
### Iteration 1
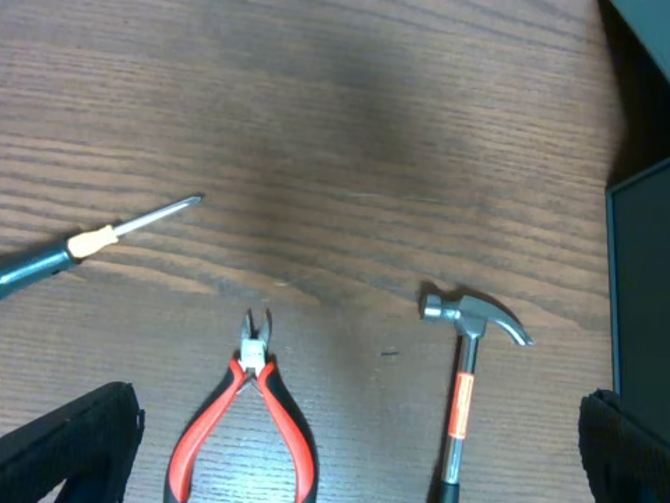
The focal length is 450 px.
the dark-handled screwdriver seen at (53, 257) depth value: 0.253 meters

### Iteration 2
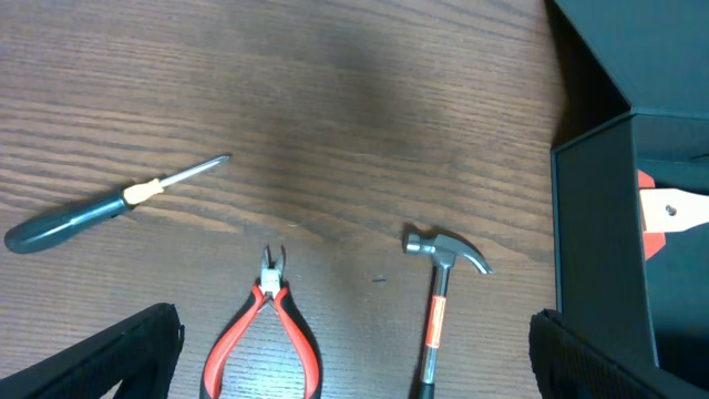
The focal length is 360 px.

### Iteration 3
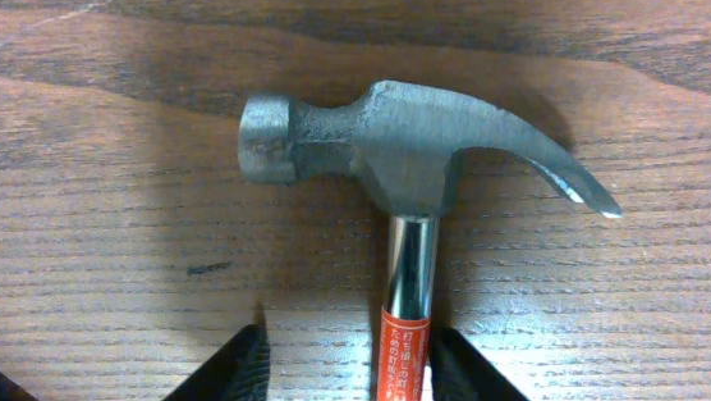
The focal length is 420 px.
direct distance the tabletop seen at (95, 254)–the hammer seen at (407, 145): 0.074 meters

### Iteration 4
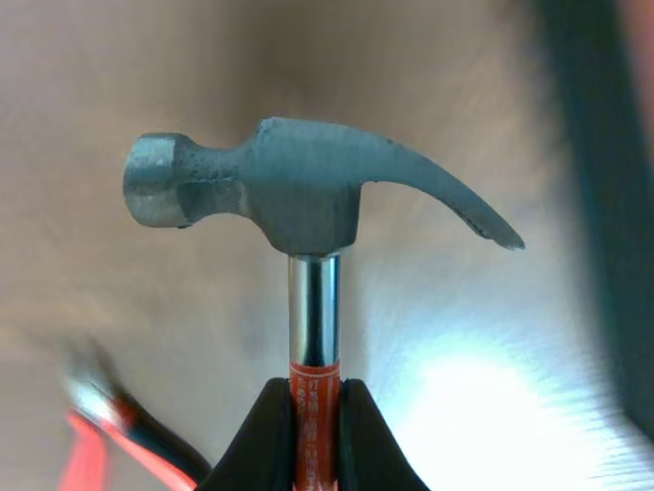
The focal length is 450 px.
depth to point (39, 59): 0.183 meters
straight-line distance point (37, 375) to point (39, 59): 0.141 meters
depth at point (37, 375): 0.205 meters
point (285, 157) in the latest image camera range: 0.074 meters

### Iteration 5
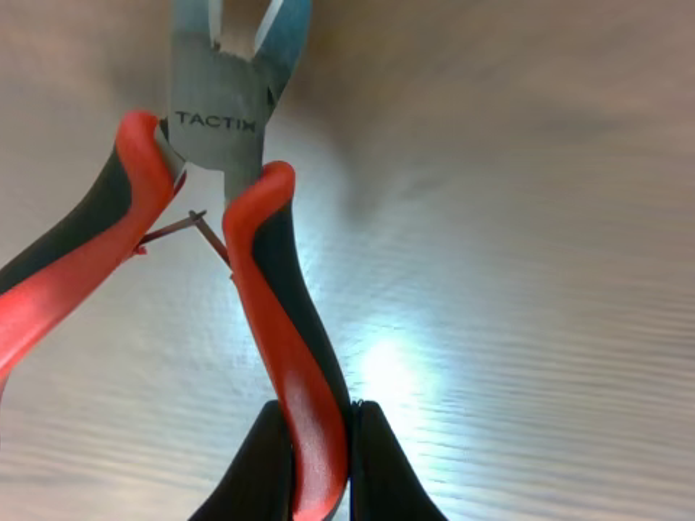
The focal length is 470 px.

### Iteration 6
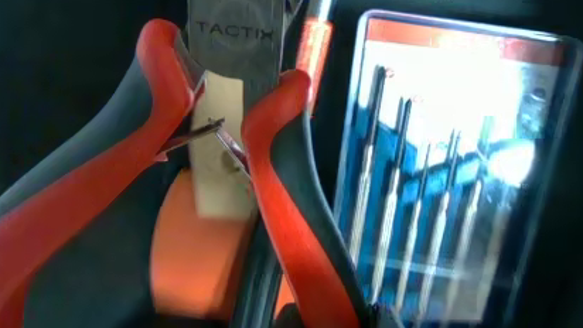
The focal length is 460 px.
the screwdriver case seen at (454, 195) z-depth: 0.155 meters
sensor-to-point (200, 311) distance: 0.204 meters
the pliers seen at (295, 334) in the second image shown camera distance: 0.242 meters
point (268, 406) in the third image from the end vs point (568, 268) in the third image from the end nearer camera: point (268, 406) in the third image from the end
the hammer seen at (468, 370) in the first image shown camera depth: 0.255 meters
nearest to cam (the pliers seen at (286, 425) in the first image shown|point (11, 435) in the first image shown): point (11, 435) in the first image shown
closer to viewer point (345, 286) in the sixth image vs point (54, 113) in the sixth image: point (345, 286) in the sixth image
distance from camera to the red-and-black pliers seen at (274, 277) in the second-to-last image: 0.080 meters
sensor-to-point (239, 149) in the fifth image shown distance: 0.088 meters
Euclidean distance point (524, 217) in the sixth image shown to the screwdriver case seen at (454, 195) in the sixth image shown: 0.025 meters
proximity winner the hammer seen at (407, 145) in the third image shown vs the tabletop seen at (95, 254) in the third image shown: the hammer
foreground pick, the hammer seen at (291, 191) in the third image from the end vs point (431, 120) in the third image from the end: the hammer seen at (291, 191) in the third image from the end
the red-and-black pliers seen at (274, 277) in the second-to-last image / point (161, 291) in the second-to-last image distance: 0.111 meters
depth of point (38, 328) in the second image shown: 0.237 meters
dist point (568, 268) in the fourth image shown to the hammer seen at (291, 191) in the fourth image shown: 0.147 meters
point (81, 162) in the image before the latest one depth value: 0.154 meters
